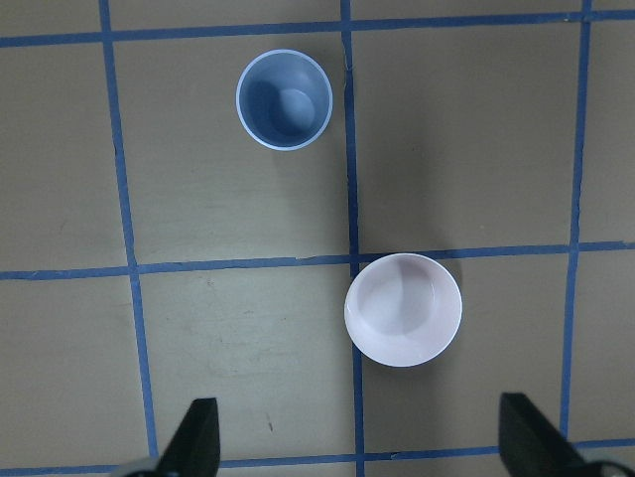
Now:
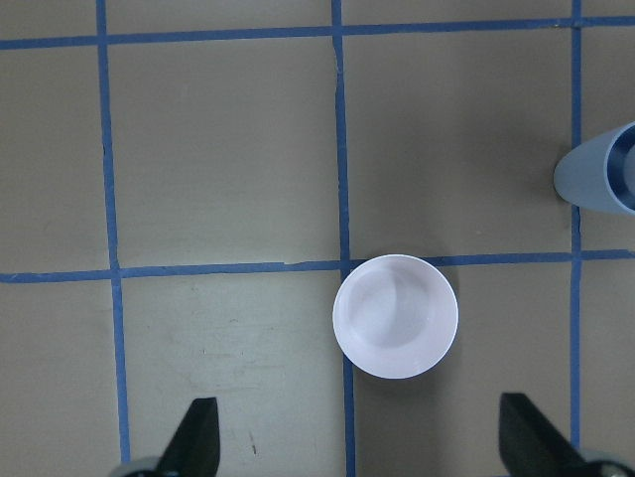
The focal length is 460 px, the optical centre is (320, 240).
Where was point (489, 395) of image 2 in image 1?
[488, 377]
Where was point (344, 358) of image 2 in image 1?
[353, 346]
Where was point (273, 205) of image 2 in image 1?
[284, 202]
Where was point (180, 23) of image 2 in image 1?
[186, 19]
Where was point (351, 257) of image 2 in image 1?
[360, 252]
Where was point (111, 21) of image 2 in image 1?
[115, 17]
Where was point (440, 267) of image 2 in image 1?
[444, 261]
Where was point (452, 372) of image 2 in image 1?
[454, 356]
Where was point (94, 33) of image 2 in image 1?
[98, 29]
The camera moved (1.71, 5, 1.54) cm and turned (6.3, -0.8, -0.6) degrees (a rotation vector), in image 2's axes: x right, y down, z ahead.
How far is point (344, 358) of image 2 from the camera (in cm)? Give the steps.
Same point in image 1: (353, 346)
Lens distortion: small
Without the rotation = (353, 346) rotated by (-6.3, 0.8, 0.6) degrees = (359, 401)
Shift in y = 401 − 358 = 43 px
Pixels from centre = 401 − 240 = 161 px
Depth = (focal length × move down − pixels from centre × move ahead) / shift = (460 × 5 − 161 × 1.54) / 43 = (2300 − 247.94) / 43 = 2052.06 / 43 = 47.7 cm
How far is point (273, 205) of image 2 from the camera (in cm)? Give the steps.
Same point in image 1: (284, 202)
Lens distortion: small
Without the rotation = (284, 202) rotated by (-6.3, 0.8, 0.6) degrees = (291, 252)
Shift in y = 252 − 205 = 47 px
Pixels from centre = 252 − 240 = 12 px
Depth = (focal length × move down − pixels from centre × move ahead) / shift = (460 × 5 − 12 × 1.54) / 47 = (2300 − 18.48) / 47 = 2281.52 / 47 = 48.5 cm
